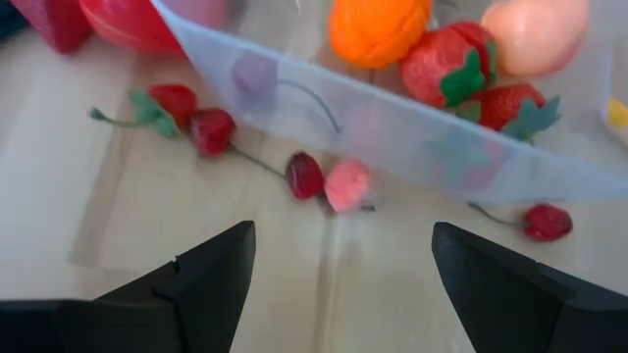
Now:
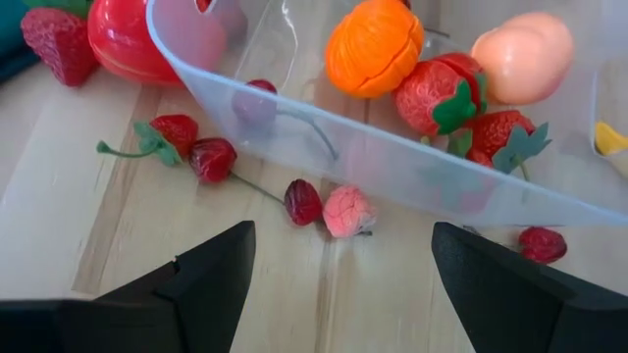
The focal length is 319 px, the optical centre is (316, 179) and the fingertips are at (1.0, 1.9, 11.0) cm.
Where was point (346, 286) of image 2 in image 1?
[348, 262]
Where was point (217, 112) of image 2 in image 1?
[216, 78]
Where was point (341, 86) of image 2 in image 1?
[346, 55]
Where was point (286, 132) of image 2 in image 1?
[287, 105]
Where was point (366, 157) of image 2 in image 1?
[371, 126]
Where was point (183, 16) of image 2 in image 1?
out of view
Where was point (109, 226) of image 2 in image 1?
[106, 198]
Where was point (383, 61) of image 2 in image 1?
[390, 27]
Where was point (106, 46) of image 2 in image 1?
[98, 9]
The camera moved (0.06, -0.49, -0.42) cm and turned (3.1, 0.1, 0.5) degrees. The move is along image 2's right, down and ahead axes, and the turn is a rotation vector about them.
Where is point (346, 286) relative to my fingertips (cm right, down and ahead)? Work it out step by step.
Match in image 1: (348, 262)
Lens distortion: small
Without the rotation = (348, 262) rotated by (-3.1, -0.1, -0.5) degrees = (349, 280)
Disparity in y = 280 - 286 = -6 px, too small to triangulate
Depth by eye: about 16.5 cm
Right of the camera = (x - centre x) * depth / focal length = (346 - 316) * 16.5 / 319 = 1.6 cm
Down from the camera = (y - centre y) * depth / focal length = (286 - 179) * 16.5 / 319 = 5.5 cm
From the fingertips = (right, down, depth) - fingertips = (1.6, 5.5, 16.5) - (1.0, 1.9, 11.0) = (0.6, 3.6, 5.5) cm
Between the fingers? no
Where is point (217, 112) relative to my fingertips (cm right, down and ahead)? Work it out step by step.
Match in image 1: (216, 78)
Lens distortion: small
Without the rotation = (216, 78) rotated by (-3.1, -0.1, -0.5) degrees = (216, 97)
Disparity in y = 97 - 112 = -15 px
Pixels from centre = 97 - 179 = -82 px
Depth = (focal length * move down - pixels from centre * move ahead) / disparity = (319 * (-0.49) - (-82) * (-0.42)) / (-15) = (-156.31 - 34.44) / (-15) = -190.75 / (-15) = 12.7 cm
Right of the camera = (x - centre x) * depth / focal length = (217 - 316) * 12.7 / 319 = -3.9 cm
Down from the camera = (y - centre y) * depth / focal length = (112 - 179) * 12.7 / 319 = -2.7 cm
From the fingertips = (right, down, depth) - fingertips = (-3.9, -2.7, 12.7) - (1.0, 1.9, 11.0) = (-4.9, -4.6, 1.7) cm
Between the fingers? no
